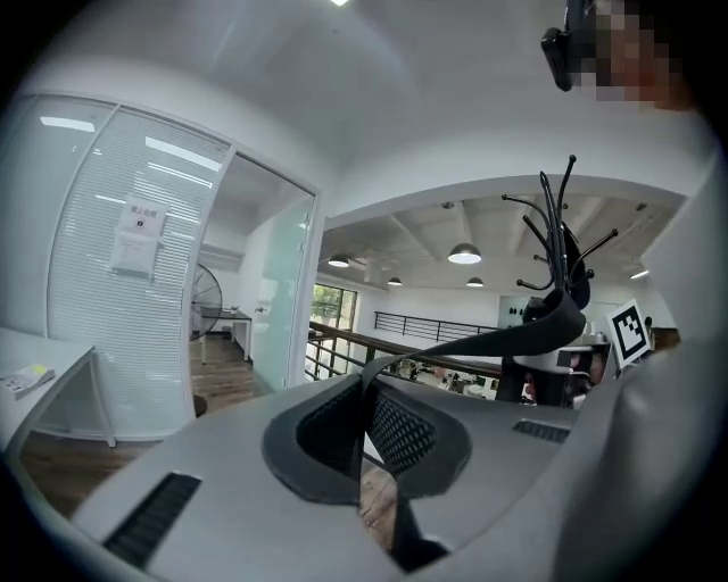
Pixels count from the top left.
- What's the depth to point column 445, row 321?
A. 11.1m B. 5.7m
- B
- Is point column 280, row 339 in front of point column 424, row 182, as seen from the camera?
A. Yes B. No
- B
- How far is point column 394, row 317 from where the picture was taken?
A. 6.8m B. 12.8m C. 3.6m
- A
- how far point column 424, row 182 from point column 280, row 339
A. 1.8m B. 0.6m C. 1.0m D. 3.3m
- A
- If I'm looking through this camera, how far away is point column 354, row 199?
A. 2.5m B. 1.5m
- B
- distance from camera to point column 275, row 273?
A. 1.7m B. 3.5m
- A
